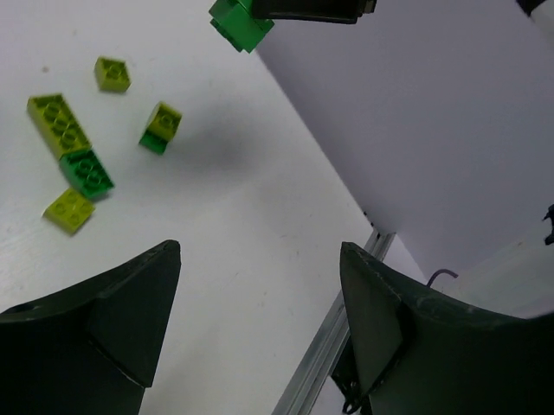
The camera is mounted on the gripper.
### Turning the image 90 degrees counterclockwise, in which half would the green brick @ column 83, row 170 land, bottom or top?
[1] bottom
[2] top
1

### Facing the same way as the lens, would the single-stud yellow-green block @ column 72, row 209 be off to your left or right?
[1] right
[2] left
2

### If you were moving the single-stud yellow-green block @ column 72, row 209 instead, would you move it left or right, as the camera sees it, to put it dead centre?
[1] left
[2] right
2

